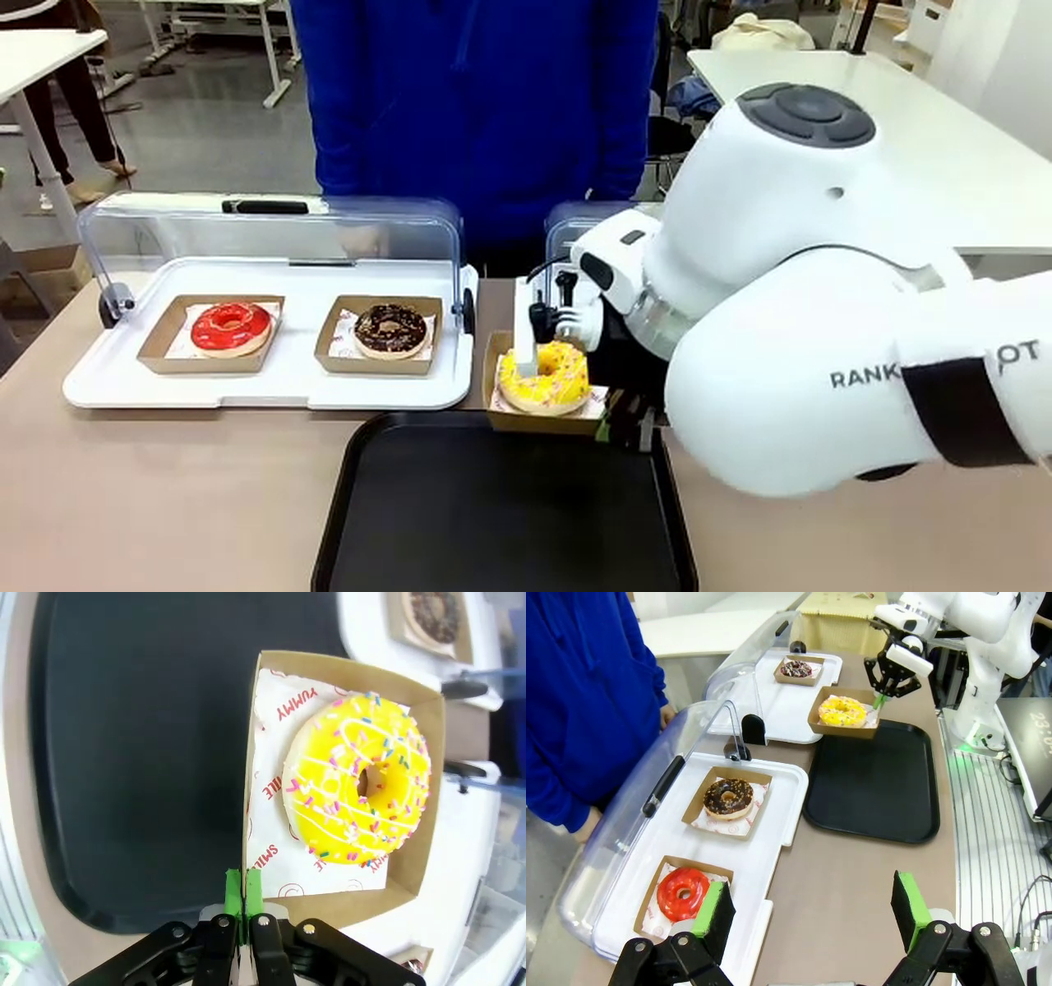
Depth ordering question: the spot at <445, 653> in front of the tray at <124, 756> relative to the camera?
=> No
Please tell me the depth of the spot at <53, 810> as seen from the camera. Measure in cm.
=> 20.0 cm
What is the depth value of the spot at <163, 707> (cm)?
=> 21.6 cm
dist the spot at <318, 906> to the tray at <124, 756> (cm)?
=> 17.7 cm
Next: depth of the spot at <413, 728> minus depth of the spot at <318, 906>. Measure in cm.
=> -2.7 cm
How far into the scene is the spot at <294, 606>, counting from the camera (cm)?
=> 23.1 cm
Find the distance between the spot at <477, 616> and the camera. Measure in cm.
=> 30.6 cm
